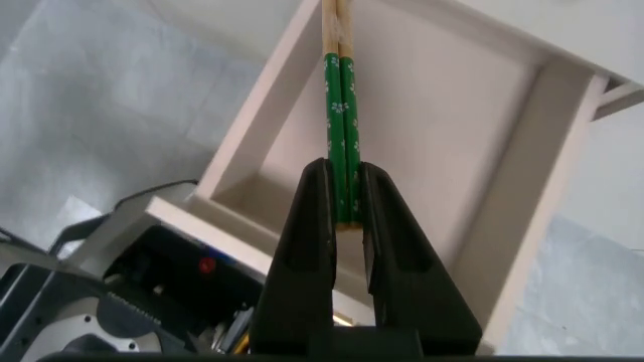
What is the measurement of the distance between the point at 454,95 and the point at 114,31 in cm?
98.8

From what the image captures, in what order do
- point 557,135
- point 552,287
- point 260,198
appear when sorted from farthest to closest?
point 552,287 → point 260,198 → point 557,135

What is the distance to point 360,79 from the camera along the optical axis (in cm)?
52.0

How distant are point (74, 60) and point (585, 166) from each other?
4.209 feet

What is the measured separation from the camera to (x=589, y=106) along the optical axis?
378 millimetres

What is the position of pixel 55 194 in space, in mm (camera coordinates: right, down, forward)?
(-753, 42, 928)

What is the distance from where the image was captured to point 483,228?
449 mm

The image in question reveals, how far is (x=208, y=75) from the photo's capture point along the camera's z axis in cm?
95.5

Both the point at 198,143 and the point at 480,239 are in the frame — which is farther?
the point at 198,143

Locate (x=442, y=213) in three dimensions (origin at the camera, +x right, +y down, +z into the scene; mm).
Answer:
(181, 51, 490)

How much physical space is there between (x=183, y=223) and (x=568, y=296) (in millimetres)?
980

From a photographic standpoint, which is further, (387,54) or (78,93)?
(78,93)

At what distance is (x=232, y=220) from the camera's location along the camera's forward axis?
352 mm

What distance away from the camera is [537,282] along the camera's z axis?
860 mm

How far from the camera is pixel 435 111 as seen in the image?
0.516 meters

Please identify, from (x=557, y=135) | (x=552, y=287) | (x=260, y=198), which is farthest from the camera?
(x=552, y=287)

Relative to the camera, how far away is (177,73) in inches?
37.72

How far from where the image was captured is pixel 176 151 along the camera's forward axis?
933mm

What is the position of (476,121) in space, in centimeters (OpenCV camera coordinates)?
(24.3, -9.2, 51.3)

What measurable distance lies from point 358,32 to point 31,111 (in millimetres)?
989

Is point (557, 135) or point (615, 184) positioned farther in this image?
point (615, 184)

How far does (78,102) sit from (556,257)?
4.578ft

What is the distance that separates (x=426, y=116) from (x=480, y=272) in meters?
0.242
